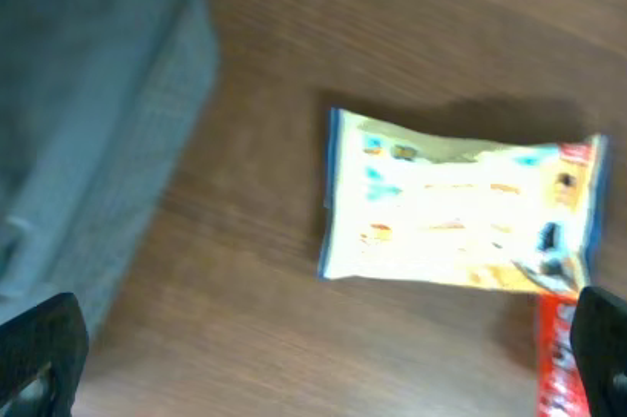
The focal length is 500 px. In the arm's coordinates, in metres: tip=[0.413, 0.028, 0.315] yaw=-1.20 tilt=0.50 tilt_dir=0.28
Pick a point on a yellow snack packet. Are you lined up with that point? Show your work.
Yellow snack packet: at (465, 212)
Going straight down, the gripper lands at: (310, 199)
Offset right in the picture ≈ 0.120 m
Offset up in the picture ≈ -0.007 m
Picture right, in the arm's axes = (cos(yaw), sin(yaw)) = (cos(-1.20), sin(-1.20)) = (0.362, -0.932)
Picture up, in the arm's axes = (-sin(yaw), cos(yaw)) = (0.932, 0.362)
Move = offset right × picture right + offset up × picture up = 0.120 × (0.362, -0.932) + (-0.007) × (0.932, 0.362) = (0.037, -0.114) m
Goal = tip + move = (0.413, 0.028) + (0.037, -0.114) = (0.450, -0.086) m
Distance to move = √(0.037² + (-0.114)²) = 0.120 m
Lined up (within 0.02 m)? 0.120 ≥ 0.02, so no
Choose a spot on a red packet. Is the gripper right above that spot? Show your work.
Red packet: at (551, 338)
Going straight down, the gripper lands at: (310, 199)
Offset right in the picture ≈ 0.197 m
Offset up in the picture ≈ -0.111 m
Picture right, in the arm's axes = (cos(yaw), sin(yaw)) = (cos(-1.20), sin(-1.20)) = (0.362, -0.932)
Picture up, in the arm's axes = (-sin(yaw), cos(yaw)) = (0.932, 0.362)
Move = offset right × picture right + offset up × picture up = 0.197 × (0.362, -0.932) + (-0.111) × (0.932, 0.362) = (-0.032, -0.224) m
Goal = tip + move = (0.413, 0.028) + (-0.032, -0.224) = (0.381, -0.196) m
Distance to move = √((-0.032)² + (-0.224)²) = 0.226 m
Lined up (within 0.02 m)? 0.226 ≥ 0.02, so no
